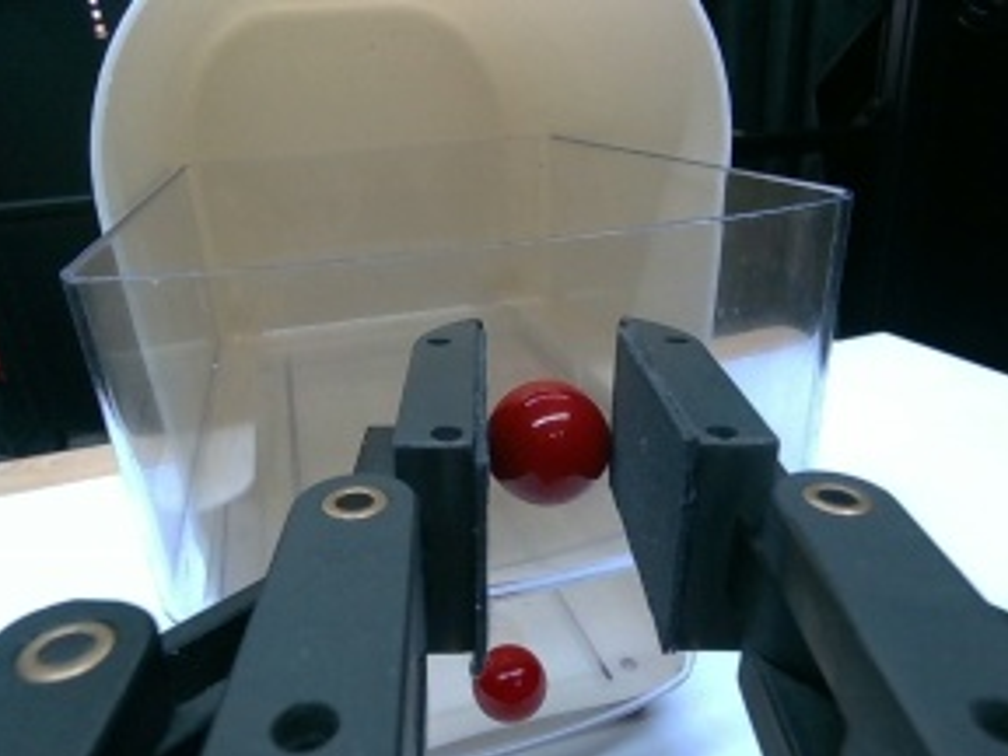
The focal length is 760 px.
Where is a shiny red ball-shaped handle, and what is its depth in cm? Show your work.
Pixel: (544, 428)
Opposite edges: (549, 379), (549, 502)
Apparent size = 502 - 379 = 123 px
True size ≈ 1.6 cm
Distance = focal length × true size / apparent size = 760 × 1.6 / 123 = 9.9 cm
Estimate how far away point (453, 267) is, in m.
0.088
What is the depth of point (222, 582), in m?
0.107
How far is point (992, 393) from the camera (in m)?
0.457
